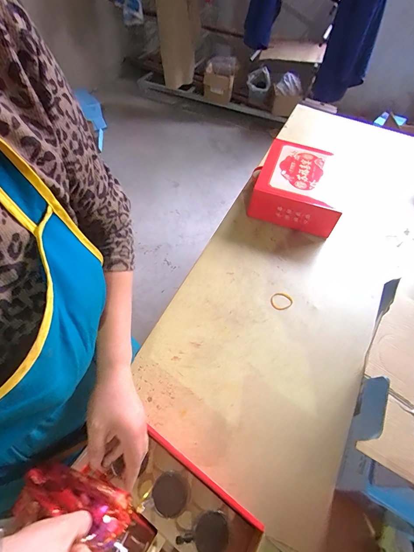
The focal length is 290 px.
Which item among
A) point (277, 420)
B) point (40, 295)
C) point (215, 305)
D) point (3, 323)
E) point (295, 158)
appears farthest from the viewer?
point (295, 158)

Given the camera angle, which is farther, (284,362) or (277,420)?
(284,362)

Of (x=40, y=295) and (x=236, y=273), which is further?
(x=236, y=273)

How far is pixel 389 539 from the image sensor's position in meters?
0.502

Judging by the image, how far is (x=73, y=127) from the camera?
0.259 m

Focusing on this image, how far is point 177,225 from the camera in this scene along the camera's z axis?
1.925 m

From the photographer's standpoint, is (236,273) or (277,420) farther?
(236,273)

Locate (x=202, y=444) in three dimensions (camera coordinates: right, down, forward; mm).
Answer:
(-9, 338, 573)

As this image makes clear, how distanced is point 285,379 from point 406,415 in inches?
10.91

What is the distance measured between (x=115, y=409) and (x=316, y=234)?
2.590ft

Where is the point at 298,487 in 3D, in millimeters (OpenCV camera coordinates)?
(176, 408, 551)

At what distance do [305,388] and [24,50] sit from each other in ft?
2.351

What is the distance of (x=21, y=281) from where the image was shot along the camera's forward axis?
21.6cm

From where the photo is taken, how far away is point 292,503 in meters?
0.534

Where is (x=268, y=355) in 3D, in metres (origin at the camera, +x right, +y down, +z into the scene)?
(0.149, 0.194, 0.693)

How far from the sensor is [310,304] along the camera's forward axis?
0.790m

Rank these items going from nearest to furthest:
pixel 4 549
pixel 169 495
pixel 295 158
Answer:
pixel 4 549 < pixel 169 495 < pixel 295 158

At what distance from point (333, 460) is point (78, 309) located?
2.003ft

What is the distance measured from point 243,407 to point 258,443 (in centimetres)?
7.3

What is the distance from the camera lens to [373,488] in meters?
0.449

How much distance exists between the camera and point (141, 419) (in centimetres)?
39.0

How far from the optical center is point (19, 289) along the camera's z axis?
21.7 cm

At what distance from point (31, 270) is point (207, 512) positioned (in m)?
0.473
